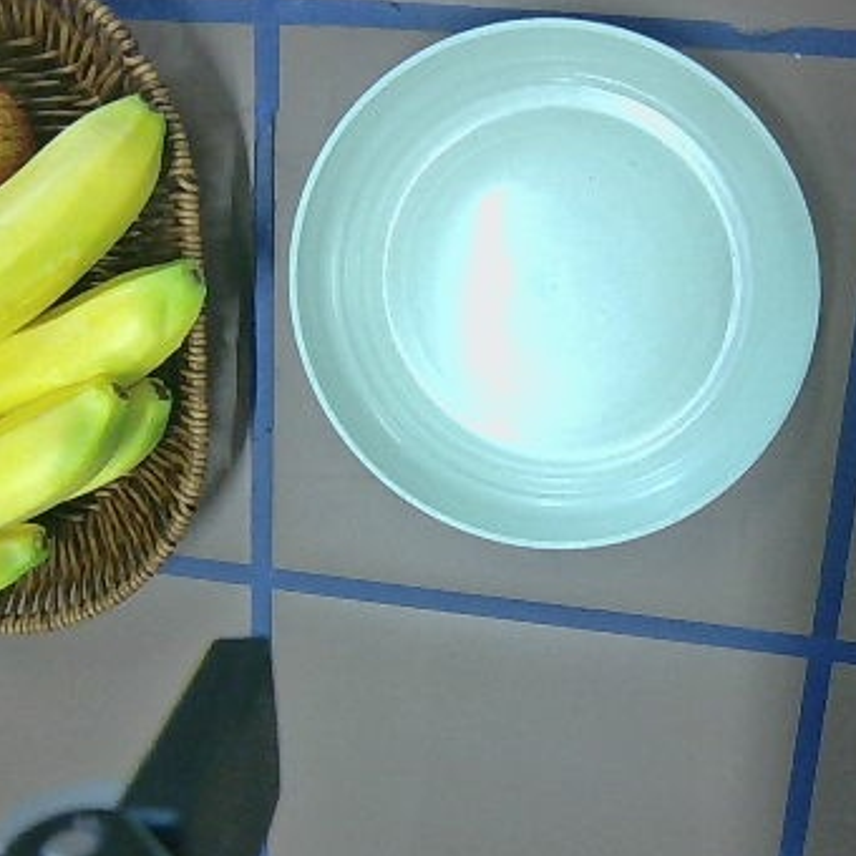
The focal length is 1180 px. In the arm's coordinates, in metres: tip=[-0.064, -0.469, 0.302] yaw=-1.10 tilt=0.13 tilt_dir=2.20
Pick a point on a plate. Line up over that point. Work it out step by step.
Plate: at (552, 278)
Spot straight below the gripper: (692, 301)
Error right in the image ≈ -0.053 m
Error up in the image ≈ 0.009 m
Image right, in the arm's axes = (cos(yaw), sin(yaw)) = (cos(-1.10), sin(-1.10)) = (0.454, -0.891)
Image up, in the arm's axes = (-sin(yaw), cos(yaw)) = (0.891, 0.454)
Move = error right × image right + error up × image up = -0.053 × (0.454, -0.891) + 0.009 × (0.891, 0.454) = (-0.016, 0.051) m
New position = tip + move = (-0.064, -0.469) + (-0.016, 0.051) = (-0.080, -0.418) m
Length of the move = √((-0.016)² + 0.051²) = 0.053 m
Lined up before moving (within 0.02 m)? 0.053 ≥ 0.02, so no
